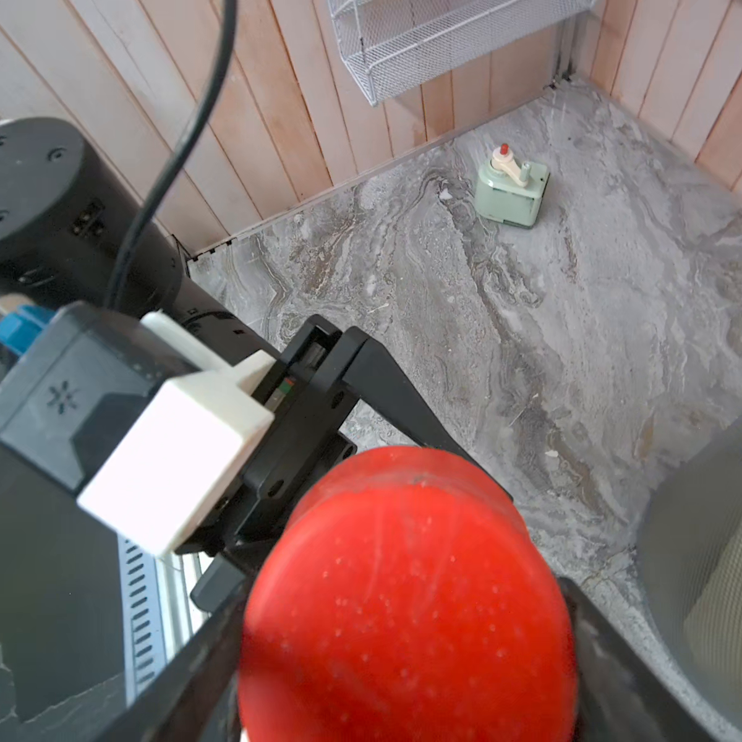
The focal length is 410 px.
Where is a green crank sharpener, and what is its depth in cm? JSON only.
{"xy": [508, 191], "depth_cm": 52.2}
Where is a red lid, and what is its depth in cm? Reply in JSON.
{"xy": [409, 632], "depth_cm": 7.3}
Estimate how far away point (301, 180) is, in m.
0.707
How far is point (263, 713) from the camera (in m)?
0.073
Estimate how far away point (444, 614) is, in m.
0.074
